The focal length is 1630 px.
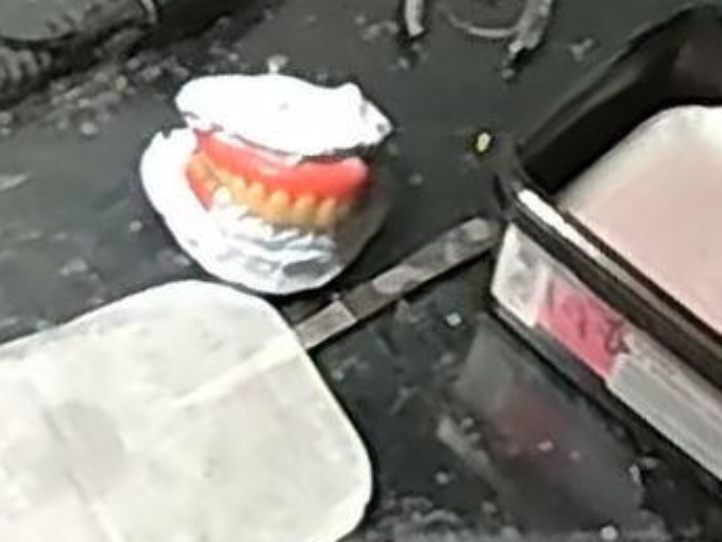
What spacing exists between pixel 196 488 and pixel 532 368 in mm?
125

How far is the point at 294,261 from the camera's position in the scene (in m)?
0.544

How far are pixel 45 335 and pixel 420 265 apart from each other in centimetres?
13.3

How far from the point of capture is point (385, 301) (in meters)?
0.561

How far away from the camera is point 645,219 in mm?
556

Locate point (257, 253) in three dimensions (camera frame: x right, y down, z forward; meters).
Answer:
(-0.035, -0.006, 0.541)

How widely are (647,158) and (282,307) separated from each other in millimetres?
137

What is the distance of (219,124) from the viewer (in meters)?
0.543

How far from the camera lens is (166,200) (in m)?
0.563

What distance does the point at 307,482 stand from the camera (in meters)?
0.511

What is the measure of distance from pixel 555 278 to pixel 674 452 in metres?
0.069

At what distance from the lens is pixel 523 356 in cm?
55.9

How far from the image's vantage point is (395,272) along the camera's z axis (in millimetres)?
567

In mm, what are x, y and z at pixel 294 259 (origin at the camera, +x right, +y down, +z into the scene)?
(-22, -4, 544)

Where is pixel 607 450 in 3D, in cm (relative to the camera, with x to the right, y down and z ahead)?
(8.1, 5.9, 54.0)

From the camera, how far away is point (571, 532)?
51.9cm
